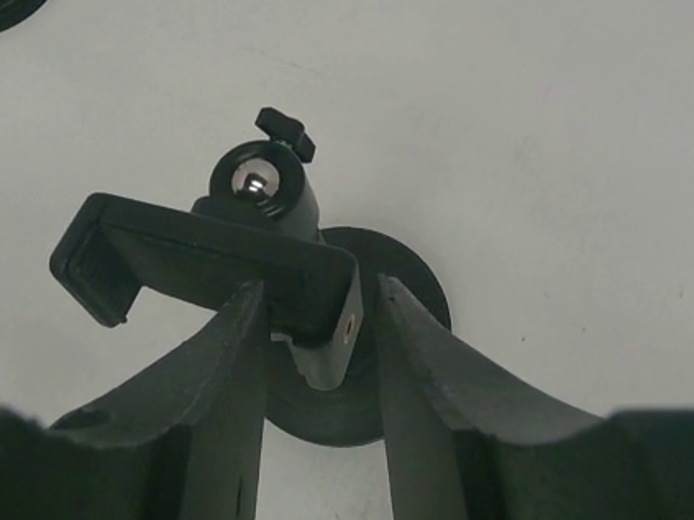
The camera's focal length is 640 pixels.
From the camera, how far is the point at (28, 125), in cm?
41.0 centimeters, roughly.

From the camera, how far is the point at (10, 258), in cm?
37.5 centimeters, roughly.

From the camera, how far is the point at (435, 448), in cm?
8.1 centimeters, roughly.

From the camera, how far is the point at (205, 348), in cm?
10.3 centimeters, roughly.

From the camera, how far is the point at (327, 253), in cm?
14.8 centimeters, roughly.

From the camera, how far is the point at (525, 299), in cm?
33.4 centimeters, roughly.

